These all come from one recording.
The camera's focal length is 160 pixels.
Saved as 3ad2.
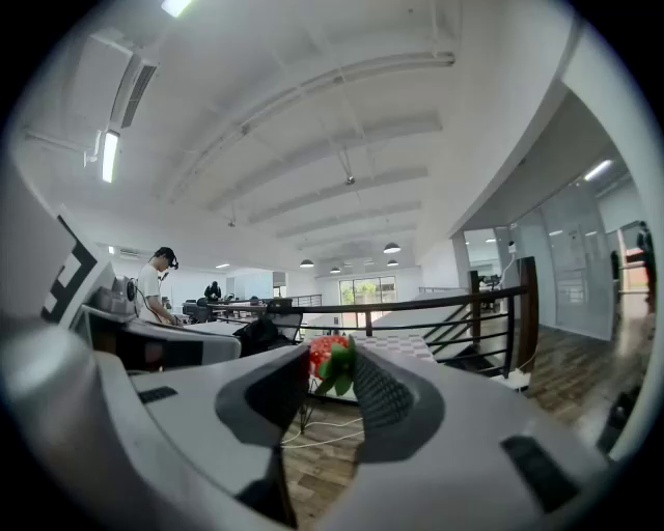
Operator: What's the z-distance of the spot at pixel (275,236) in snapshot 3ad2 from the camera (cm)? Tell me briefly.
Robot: 598 centimetres from the camera.
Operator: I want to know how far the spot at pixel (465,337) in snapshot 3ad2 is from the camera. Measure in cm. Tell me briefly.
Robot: Its depth is about 213 centimetres.
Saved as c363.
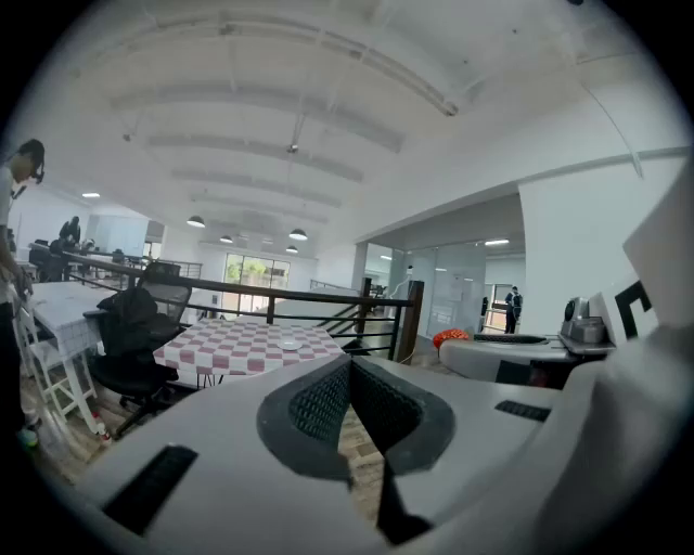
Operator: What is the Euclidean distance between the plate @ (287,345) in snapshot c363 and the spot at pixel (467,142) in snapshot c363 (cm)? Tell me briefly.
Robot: approx 269 centimetres
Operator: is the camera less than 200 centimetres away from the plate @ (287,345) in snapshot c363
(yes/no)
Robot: Yes
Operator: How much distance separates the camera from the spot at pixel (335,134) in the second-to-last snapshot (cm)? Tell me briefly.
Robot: The spot at pixel (335,134) in the second-to-last snapshot sits about 217 centimetres away.
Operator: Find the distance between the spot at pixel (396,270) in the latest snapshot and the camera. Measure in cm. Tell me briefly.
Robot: 494 centimetres.
